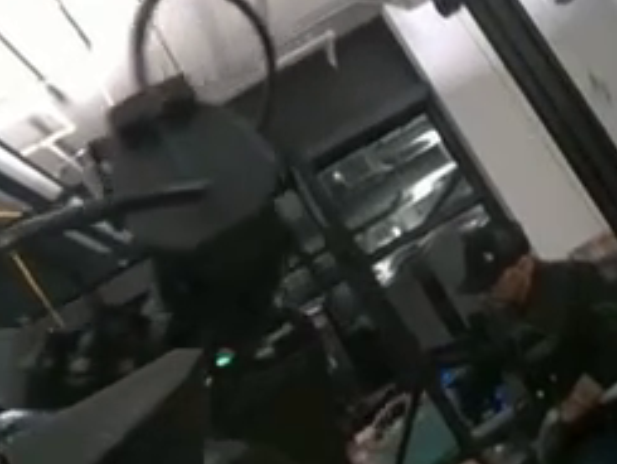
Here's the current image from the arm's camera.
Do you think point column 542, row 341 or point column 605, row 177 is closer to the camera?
point column 605, row 177
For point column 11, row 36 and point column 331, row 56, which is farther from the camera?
point column 331, row 56
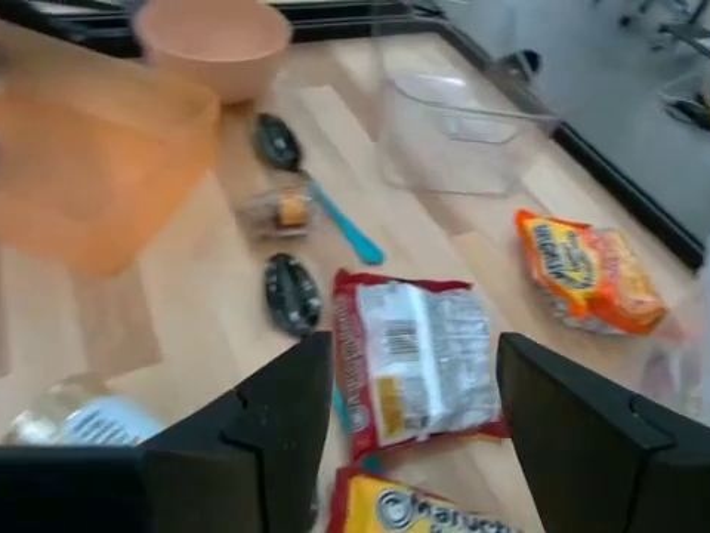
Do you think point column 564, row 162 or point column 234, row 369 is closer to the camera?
point column 234, row 369
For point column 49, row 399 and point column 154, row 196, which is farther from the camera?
point column 154, row 196
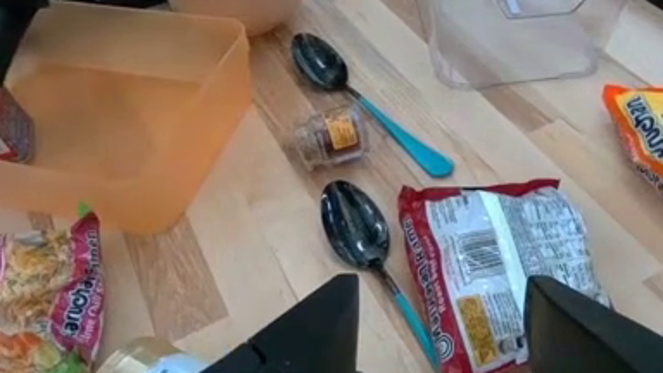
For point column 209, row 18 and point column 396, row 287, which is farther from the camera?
point column 209, row 18
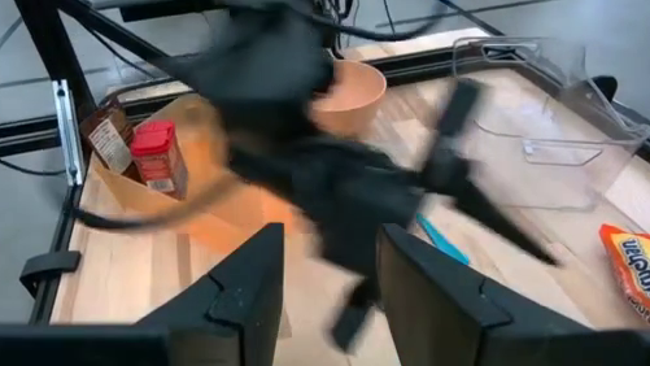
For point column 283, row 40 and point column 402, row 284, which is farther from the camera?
point column 283, row 40
